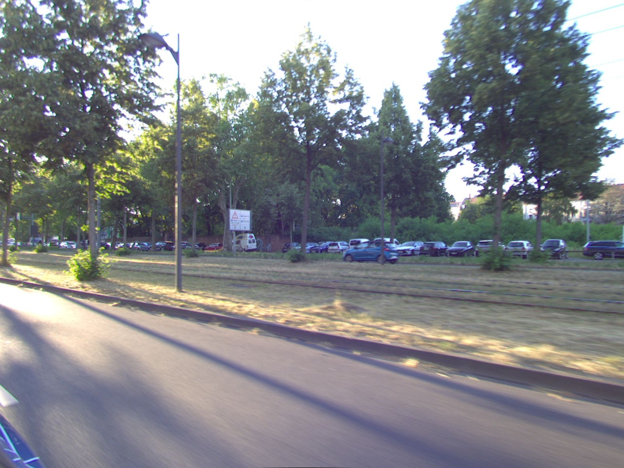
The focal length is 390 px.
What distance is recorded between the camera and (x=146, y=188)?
34.7 metres

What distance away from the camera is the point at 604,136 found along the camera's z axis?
1301cm

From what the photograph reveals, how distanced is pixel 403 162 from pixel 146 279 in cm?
1971

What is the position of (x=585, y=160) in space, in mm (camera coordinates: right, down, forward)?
(9315, -2452, 13348)

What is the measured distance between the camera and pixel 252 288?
1092 centimetres

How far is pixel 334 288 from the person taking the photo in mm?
11026

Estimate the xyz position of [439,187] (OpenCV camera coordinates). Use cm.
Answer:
(968, -339, 2955)

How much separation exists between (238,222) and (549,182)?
26485 millimetres

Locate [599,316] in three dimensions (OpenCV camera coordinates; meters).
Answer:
(4.91, 1.37, 6.71)

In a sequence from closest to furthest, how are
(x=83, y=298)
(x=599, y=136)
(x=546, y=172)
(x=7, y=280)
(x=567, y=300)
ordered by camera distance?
(x=567, y=300), (x=83, y=298), (x=599, y=136), (x=7, y=280), (x=546, y=172)

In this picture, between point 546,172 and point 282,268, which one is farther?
point 546,172

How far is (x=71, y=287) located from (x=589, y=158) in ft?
55.3

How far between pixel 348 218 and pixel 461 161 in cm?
5945

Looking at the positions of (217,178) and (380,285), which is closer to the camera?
(380,285)

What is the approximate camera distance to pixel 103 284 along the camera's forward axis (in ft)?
38.6

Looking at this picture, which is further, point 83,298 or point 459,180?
point 459,180

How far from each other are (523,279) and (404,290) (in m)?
5.56

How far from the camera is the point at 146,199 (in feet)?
115

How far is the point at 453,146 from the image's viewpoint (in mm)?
16070

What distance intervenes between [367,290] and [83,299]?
727 cm

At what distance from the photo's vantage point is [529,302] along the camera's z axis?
826 cm

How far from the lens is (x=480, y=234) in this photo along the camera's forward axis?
1835 inches

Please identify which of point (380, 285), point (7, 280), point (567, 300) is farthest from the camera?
point (7, 280)
